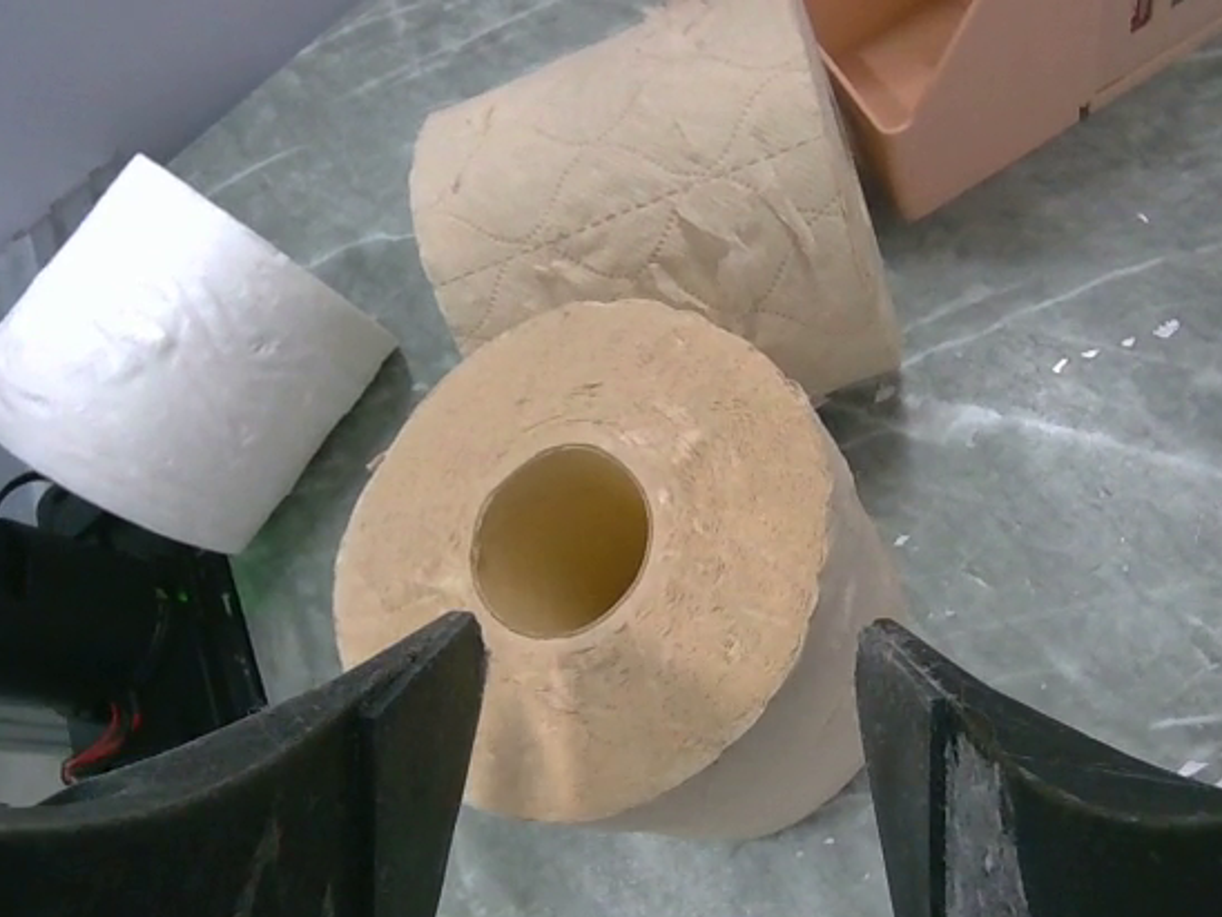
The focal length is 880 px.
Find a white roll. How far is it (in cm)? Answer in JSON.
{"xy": [168, 373], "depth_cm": 27.7}
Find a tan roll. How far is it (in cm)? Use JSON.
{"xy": [614, 485], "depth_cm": 18.9}
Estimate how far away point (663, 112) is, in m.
0.207
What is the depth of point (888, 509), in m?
0.266
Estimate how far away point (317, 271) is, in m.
0.398
